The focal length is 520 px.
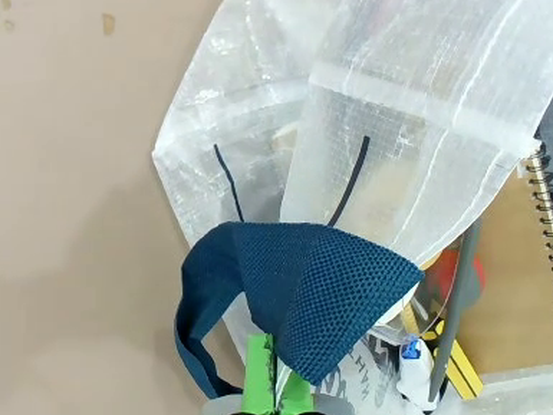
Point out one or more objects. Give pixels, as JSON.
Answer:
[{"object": "shopping bag", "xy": [430, 114]}]

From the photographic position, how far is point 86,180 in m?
0.265

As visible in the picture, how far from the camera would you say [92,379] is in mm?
270

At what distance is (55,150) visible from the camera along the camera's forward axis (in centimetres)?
25.7

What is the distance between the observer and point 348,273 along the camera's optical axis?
0.426 ft

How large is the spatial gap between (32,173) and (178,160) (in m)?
0.082

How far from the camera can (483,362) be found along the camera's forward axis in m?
0.325

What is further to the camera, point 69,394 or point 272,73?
point 272,73

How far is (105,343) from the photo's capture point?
10.74 inches

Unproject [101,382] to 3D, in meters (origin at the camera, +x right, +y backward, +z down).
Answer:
(-0.100, -0.272, 0.098)

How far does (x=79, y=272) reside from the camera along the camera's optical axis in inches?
10.45

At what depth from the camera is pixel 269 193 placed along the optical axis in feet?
1.029

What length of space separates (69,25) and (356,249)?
213 millimetres

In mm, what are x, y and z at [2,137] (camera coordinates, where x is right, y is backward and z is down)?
(-142, -243, -39)

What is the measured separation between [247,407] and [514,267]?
226 millimetres

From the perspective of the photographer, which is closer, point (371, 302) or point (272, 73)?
point (371, 302)

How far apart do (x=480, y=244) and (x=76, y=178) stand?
0.766 feet
